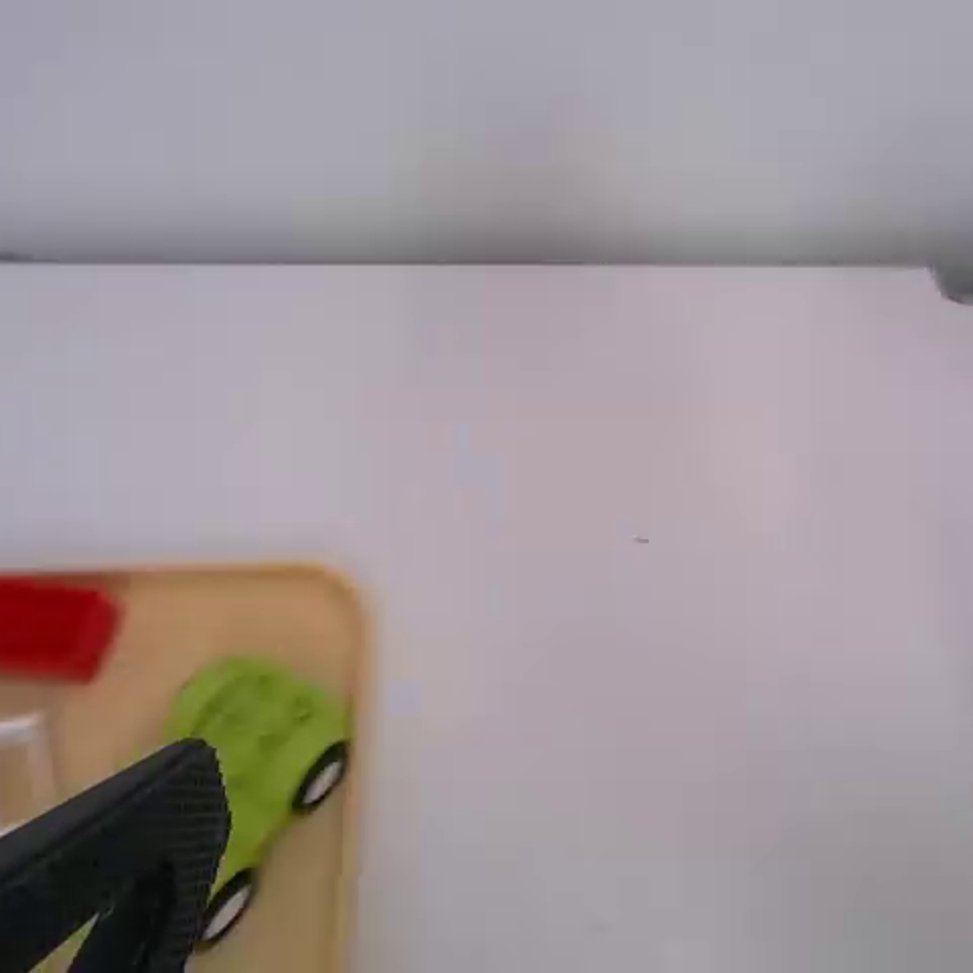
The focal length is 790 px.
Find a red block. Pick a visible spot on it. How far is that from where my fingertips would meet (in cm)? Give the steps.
Where the fingertips would meet: pixel (605, 781), depth ≈ 9.5 cm
Red block: pixel (17, 627), depth ≈ 29.5 cm
Ahead = object depth - fingertip depth = 29.5 - 9.5 = 20.0 cm
Right of the fingertips ≈ -22.0 cm
Down from the fingertips ≈ 1.6 cm
Distance = sqrt(ahead^2 + right^2 + down^2) = sqrt(20.0^2 + (-22.0)^2 + 1.6^2) = 29.8 cm
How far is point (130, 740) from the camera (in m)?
0.296
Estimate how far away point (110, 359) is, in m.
0.395
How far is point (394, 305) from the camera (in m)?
0.429
